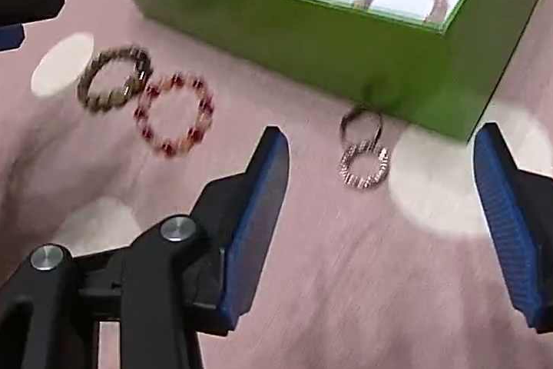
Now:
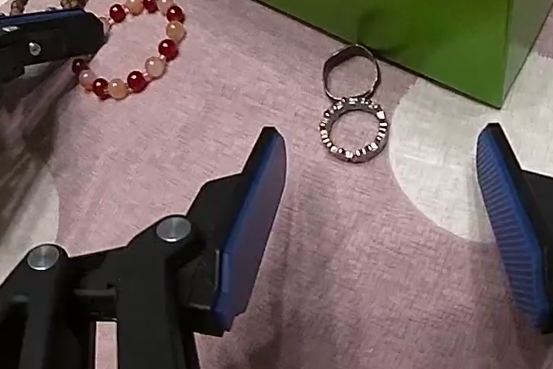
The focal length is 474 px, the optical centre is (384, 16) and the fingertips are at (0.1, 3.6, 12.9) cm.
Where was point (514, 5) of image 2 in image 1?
[475, 65]
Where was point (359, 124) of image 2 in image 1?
[367, 162]
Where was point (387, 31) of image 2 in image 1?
[385, 92]
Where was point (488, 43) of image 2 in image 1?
[458, 95]
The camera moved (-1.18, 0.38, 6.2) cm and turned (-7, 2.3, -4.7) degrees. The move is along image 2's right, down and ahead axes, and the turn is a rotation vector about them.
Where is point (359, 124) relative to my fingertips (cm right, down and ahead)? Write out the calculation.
Same point in image 1: (367, 162)
Lens distortion: too large to triangulate
Depth by eye ≈ 15.2 cm
Right of the camera = (x - centre x) × depth / focal length = (359 - 384) × 15.2 / 474 = -0.8 cm
Down from the camera = (y - centre y) × depth / focal length = (124 - 16) × 15.2 / 474 = 3.5 cm
From the fingertips = (right, down, depth) - fingertips = (-0.8, 3.5, 15.2) - (0.1, 3.6, 12.9) = (-0.9, -0.1, 2.3) cm
Is that point where the fingertips would close? no
